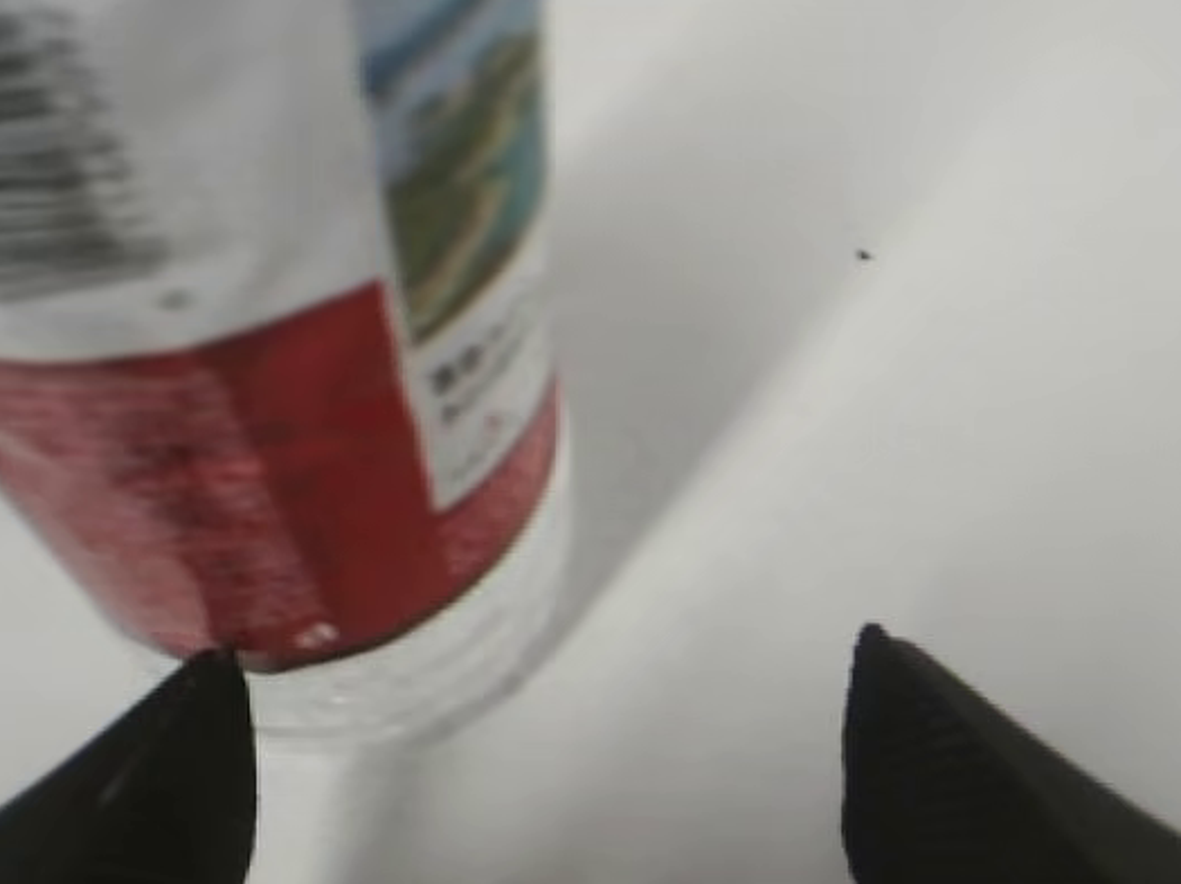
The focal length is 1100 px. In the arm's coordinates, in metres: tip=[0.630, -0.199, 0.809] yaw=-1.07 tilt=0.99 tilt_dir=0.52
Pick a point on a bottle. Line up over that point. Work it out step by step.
Bottle: at (208, 282)
Spot straight below the gripper: (551, 803)
Offset right in the image: about -0.024 m
Offset up in the image: about 0.013 m
Image right, in the arm's axes = (cos(yaw), sin(yaw)) = (cos(-1.07), sin(-1.07)) = (0.480, -0.877)
Image up, in the arm's axes = (-sin(yaw), cos(yaw)) = (0.877, 0.480)
Move = offset right * image right + offset up * image up = -0.024 * (0.480, -0.877) + 0.013 * (0.877, 0.480) = (0.000, 0.027) m
Goal = tip + move = (0.630, -0.199) + (0.000, 0.027) = (0.630, -0.172) m
Distance to move = sqrt(0.000^2 + 0.027^2) = 0.027 m
Lined up before the move (within 0.02 m)? 0.027 >= 0.02, so no
